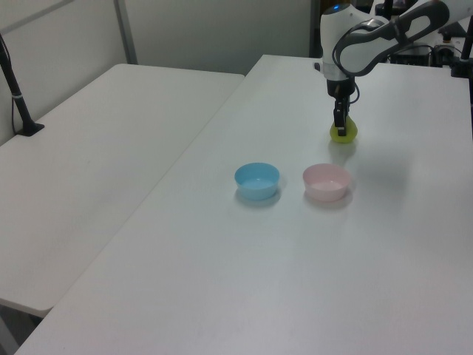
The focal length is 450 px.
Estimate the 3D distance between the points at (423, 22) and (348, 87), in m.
0.298
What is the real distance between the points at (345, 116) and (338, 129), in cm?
4.7
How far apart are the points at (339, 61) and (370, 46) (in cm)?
8.2
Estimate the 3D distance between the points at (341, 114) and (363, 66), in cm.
20.3
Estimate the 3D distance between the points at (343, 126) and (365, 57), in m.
0.261
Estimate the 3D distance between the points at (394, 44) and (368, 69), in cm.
8.2
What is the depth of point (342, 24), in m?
1.096
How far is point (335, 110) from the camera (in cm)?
121.7
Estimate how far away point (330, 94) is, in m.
1.232
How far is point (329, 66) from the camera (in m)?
1.171
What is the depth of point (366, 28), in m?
1.048
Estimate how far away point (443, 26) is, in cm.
93.7
